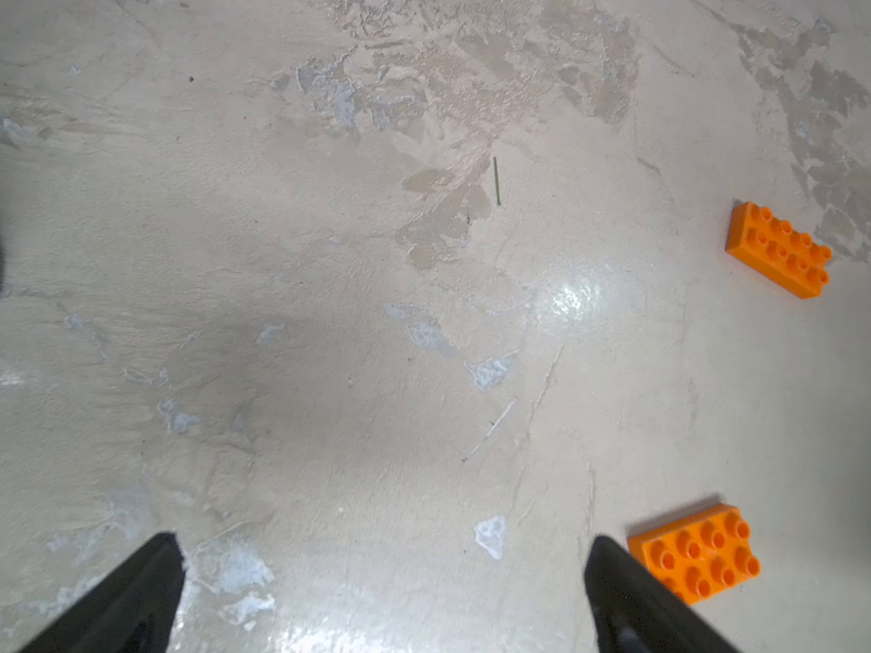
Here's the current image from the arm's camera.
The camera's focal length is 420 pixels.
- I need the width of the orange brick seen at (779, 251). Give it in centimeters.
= 3.2
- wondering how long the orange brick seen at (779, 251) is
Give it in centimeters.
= 7.0
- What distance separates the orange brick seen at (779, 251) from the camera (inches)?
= 10.0
